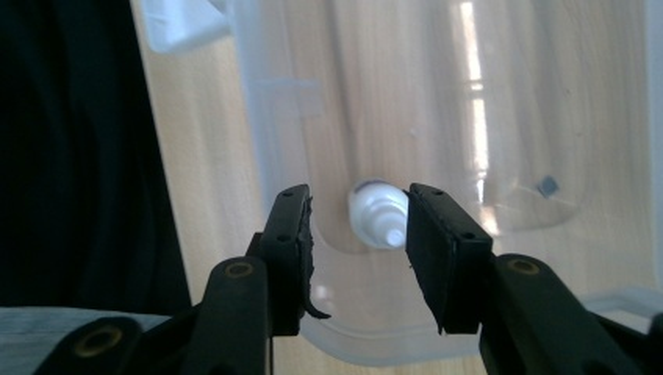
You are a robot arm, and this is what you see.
Seen from the camera, pixel 213,63 lies at a depth of 20.5 centimeters.
Going straight from pixel 213,63 to pixel 283,207 covers 15.1 centimeters.
From the look of it, pixel 648,207 is 21.4 centimeters from the camera.
Checking pixel 638,78 against pixel 283,207, the one with less depth is pixel 283,207.
